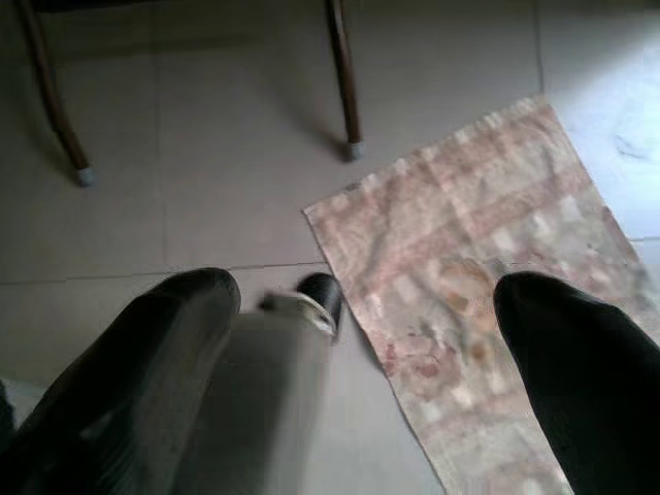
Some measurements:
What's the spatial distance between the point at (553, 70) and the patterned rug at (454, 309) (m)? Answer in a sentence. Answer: The straight-line distance between the point at (553, 70) and the patterned rug at (454, 309) is 0.383 m.
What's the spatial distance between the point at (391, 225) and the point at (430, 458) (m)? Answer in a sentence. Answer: The straight-line distance between the point at (391, 225) and the point at (430, 458) is 0.341 m.
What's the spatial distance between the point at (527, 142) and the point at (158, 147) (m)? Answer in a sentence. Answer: The straight-line distance between the point at (527, 142) and the point at (158, 147) is 0.562 m.
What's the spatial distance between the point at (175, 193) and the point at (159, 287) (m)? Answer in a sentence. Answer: The straight-line distance between the point at (175, 193) and the point at (159, 287) is 0.605 m.
